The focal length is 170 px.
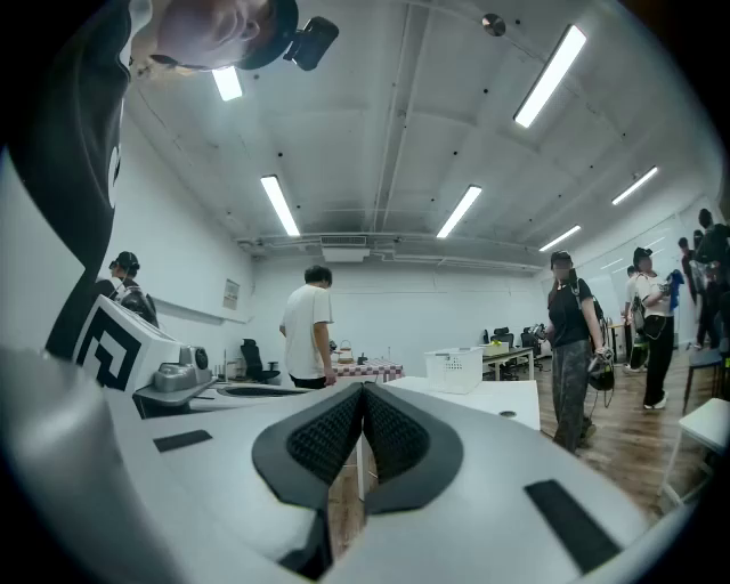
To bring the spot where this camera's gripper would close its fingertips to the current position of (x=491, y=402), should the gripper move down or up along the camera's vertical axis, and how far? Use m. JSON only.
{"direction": "down", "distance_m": 0.412}

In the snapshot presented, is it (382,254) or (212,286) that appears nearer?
(212,286)

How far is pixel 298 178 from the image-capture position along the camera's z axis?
7.429 feet

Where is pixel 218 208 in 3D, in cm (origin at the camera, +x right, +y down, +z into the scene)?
(-252.4, -152.3, 223.5)

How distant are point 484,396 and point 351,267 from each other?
3.569 m

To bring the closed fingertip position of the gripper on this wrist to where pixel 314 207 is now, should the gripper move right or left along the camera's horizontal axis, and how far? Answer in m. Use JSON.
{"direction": "left", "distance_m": 0.930}

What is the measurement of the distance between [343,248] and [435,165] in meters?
2.169

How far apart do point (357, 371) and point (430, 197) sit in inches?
129.23

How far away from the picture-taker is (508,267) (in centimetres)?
393.9

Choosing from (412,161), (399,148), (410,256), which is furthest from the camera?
(410,256)

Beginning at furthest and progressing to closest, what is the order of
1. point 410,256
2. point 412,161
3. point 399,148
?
point 410,256
point 412,161
point 399,148

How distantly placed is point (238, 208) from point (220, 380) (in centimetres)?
301.4

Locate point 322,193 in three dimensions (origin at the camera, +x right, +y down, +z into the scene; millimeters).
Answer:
(-723, -1743, 2608)

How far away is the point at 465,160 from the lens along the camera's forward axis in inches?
82.65

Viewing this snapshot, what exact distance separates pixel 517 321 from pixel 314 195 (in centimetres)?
580.7

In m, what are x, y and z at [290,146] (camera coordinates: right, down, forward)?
(-0.987, -1.981, 1.738)

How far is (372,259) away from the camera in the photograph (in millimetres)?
4009

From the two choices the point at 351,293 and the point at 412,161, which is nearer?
the point at 412,161

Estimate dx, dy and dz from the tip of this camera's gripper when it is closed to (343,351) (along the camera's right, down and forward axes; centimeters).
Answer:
(-30.9, 77.5, 238.5)

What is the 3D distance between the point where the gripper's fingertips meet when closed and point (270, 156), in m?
2.907

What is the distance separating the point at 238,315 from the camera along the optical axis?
312.1 centimetres

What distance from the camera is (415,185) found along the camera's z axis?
2686 mm

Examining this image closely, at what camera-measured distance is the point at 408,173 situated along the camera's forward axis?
246.1 cm

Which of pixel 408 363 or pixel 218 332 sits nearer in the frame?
pixel 218 332

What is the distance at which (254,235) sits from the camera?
302.0 centimetres

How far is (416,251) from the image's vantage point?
3924 millimetres

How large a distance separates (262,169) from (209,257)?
167.3 centimetres
